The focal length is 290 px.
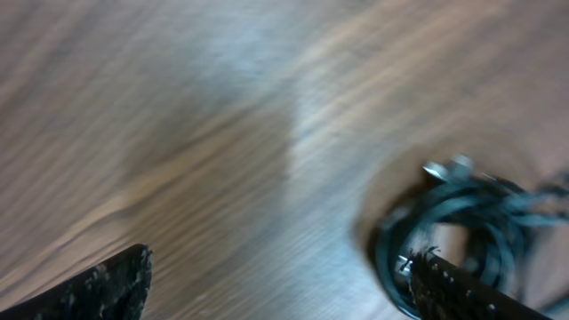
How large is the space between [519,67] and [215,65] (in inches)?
7.63

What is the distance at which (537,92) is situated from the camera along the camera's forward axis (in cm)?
19.1

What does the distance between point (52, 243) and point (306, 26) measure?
198mm

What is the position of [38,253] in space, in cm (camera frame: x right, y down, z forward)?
(-14.7, 5.6, 17.1)

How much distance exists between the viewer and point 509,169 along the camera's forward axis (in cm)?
19.8

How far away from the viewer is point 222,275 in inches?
7.34

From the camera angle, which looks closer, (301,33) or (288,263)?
(301,33)

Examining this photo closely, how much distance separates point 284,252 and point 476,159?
0.472 feet

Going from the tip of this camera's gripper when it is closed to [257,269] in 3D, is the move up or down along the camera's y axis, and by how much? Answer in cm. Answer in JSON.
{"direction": "down", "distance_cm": 3.8}

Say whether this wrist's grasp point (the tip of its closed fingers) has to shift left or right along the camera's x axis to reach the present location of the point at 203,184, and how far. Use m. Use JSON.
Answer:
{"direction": "left", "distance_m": 0.049}

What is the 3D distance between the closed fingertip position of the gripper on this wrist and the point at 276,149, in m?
0.09

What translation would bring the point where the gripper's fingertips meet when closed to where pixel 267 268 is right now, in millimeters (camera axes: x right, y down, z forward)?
(-11, 37, 94)

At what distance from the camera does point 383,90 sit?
178 millimetres

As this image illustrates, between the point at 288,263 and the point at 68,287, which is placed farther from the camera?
the point at 288,263

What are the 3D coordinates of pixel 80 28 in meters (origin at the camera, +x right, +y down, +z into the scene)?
(-0.110, -0.071, 0.154)

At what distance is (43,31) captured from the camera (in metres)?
0.15

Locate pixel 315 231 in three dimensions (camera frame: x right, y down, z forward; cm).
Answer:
(1.9, 4.7, 18.9)

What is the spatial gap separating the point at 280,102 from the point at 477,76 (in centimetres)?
12.9

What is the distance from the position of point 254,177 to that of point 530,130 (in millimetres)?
189

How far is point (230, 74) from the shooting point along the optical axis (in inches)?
6.55

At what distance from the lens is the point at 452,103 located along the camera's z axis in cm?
18.5

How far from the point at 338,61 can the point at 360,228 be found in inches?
4.23

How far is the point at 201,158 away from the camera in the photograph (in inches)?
6.79

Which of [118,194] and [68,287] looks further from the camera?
[118,194]

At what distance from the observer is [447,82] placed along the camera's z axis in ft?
0.60
